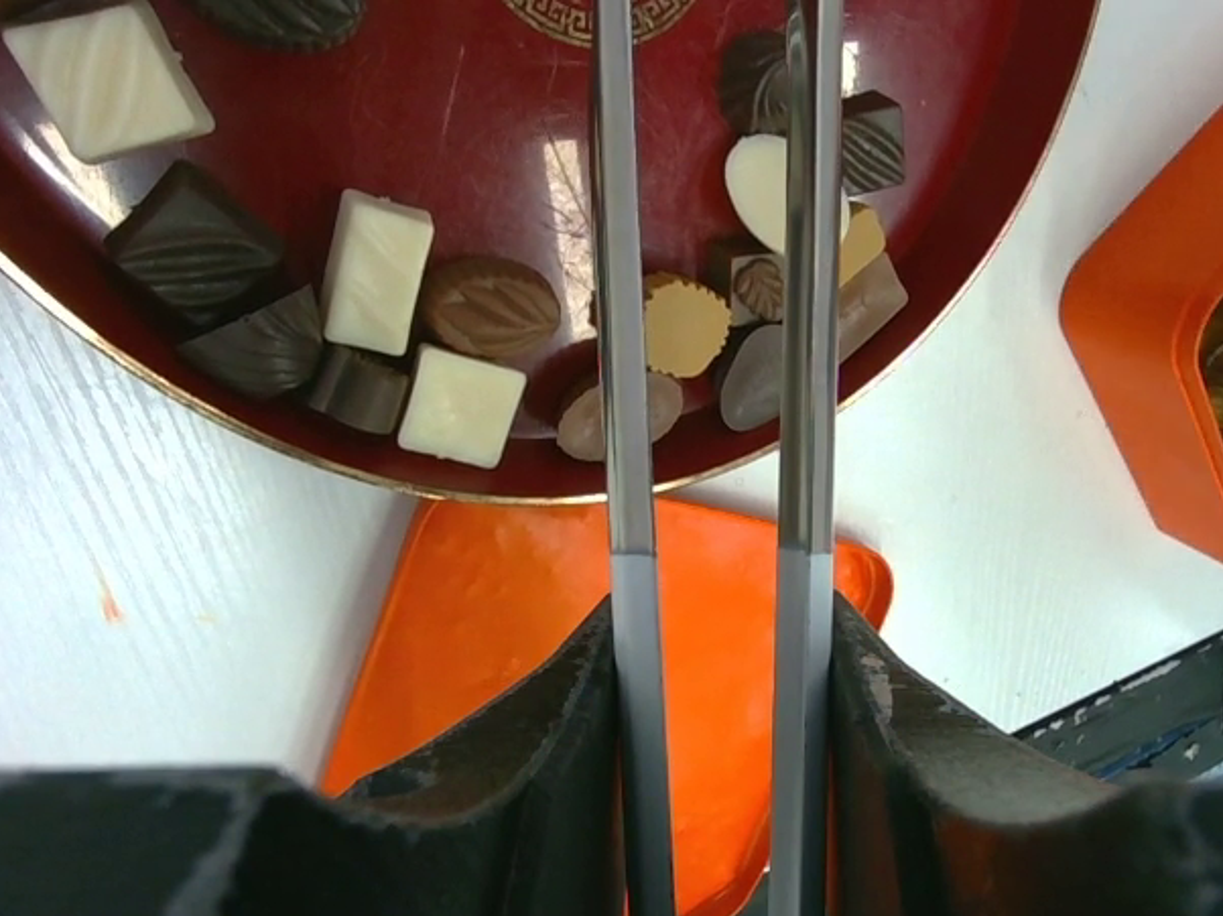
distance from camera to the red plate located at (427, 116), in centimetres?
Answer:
Roughly 21.0 centimetres.
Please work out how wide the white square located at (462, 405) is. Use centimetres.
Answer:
Roughly 2.6 centimetres.
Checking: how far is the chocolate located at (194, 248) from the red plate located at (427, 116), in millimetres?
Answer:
Roughly 61 millimetres.
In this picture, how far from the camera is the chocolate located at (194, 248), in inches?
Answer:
Roughly 7.3 inches.
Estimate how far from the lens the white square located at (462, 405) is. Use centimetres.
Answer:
Roughly 22.5 centimetres.
